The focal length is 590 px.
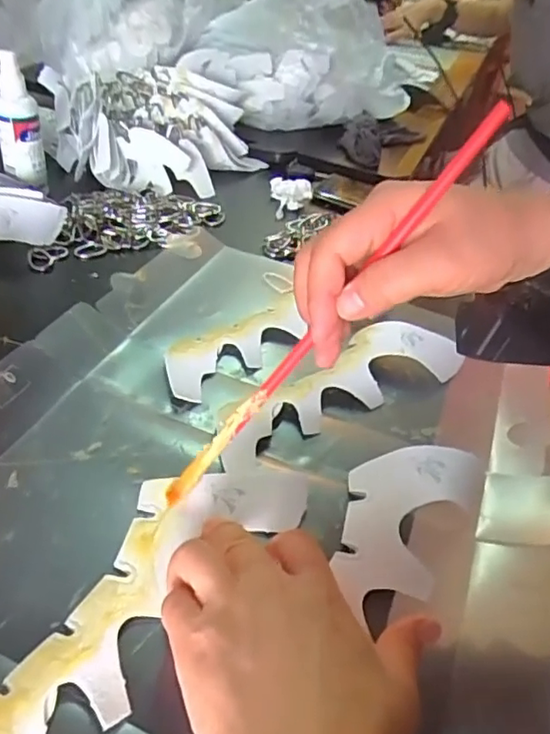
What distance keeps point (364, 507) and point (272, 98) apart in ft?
2.035

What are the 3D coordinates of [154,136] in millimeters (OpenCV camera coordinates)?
(-124, -237, 605)

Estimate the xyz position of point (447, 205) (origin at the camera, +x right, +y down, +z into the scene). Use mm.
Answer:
(76, -71, 259)

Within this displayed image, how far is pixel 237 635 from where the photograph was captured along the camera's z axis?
21.0 centimetres

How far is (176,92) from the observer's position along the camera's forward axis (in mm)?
671

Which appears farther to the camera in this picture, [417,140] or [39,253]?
[417,140]

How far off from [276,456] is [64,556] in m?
0.135

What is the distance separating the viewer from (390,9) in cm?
134.8

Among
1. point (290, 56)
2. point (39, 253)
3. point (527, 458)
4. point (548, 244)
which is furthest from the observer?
point (290, 56)

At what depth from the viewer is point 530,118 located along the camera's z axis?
125.8 cm

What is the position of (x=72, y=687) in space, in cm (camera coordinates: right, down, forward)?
(-8.6, 13.6, 25.0)

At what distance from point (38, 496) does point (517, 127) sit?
1.307 m

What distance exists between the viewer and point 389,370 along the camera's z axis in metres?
0.436

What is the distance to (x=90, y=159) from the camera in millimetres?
633

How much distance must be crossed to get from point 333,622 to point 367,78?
32.10 inches

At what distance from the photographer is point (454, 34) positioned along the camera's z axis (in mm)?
1559

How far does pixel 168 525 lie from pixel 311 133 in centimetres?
66.9

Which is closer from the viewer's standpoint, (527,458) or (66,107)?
(527,458)

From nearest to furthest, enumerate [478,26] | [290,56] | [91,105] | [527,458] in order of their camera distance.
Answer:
[527,458], [91,105], [290,56], [478,26]

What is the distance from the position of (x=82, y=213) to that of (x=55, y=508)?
323 millimetres

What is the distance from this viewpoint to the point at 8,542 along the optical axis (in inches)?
11.95

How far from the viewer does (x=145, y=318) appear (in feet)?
1.500

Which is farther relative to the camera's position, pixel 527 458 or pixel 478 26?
pixel 478 26
